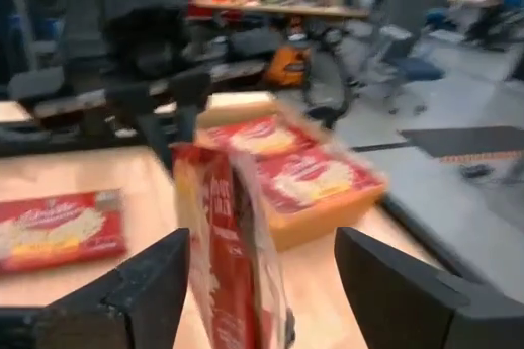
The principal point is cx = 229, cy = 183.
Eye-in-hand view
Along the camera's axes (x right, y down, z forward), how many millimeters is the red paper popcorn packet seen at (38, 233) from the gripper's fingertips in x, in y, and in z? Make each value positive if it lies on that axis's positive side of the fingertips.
(-210, 33, 227)
